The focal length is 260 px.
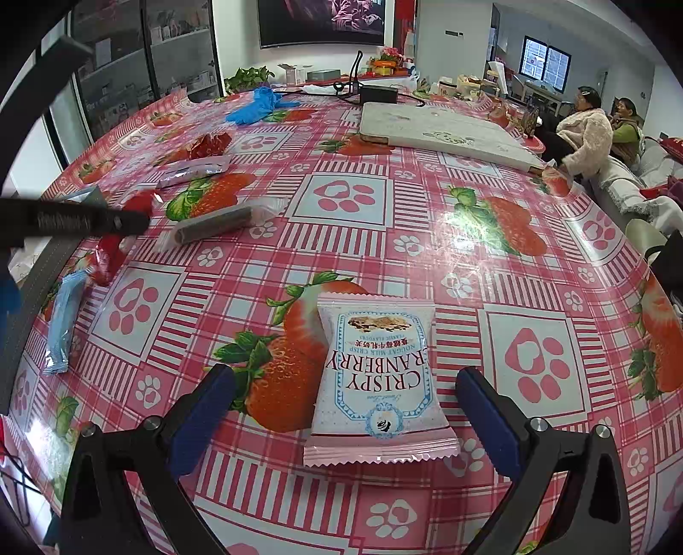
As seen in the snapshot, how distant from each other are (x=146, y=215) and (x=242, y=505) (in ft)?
0.577

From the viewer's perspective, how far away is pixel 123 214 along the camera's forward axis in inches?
4.45

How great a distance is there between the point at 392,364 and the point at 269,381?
5.5 centimetres

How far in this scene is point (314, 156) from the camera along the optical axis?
0.237 metres

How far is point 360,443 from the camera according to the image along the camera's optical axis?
3.16 inches

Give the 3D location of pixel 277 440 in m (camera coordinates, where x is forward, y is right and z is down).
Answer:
(0.094, -0.027, 0.061)

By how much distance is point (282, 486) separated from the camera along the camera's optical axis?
8.2 centimetres

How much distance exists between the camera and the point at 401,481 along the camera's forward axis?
0.083 m

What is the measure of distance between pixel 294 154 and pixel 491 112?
442mm

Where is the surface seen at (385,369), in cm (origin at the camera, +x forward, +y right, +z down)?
(9.5, 1.5, 2.9)

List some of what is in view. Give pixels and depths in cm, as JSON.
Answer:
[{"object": "glossy strawberry tablecloth", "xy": [534, 273], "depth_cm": 14.6}]

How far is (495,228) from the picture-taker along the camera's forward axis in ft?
0.564

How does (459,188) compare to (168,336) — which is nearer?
(168,336)

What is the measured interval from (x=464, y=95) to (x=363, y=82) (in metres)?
1.727

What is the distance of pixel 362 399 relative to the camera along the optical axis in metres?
0.088

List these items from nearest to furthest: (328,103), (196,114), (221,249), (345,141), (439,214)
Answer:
1. (221,249)
2. (439,214)
3. (345,141)
4. (328,103)
5. (196,114)

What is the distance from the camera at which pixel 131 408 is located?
0.094 m

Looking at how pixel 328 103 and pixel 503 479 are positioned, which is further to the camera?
pixel 328 103
